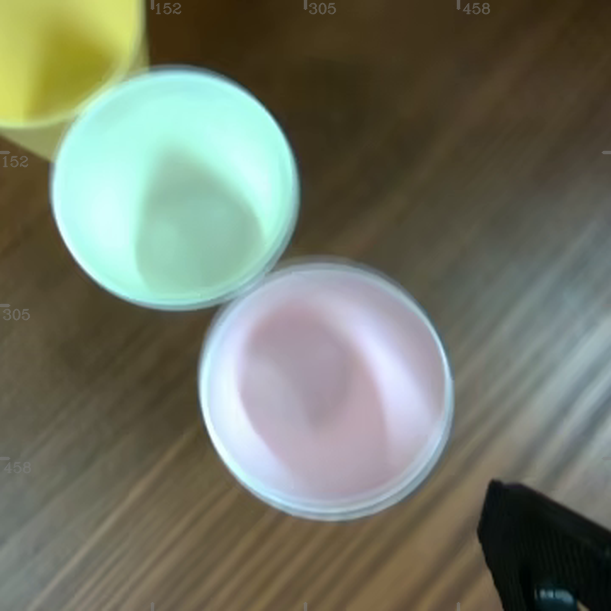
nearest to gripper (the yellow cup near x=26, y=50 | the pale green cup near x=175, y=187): The pale green cup.
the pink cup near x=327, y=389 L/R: Right.
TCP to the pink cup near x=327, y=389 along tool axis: 5 in.
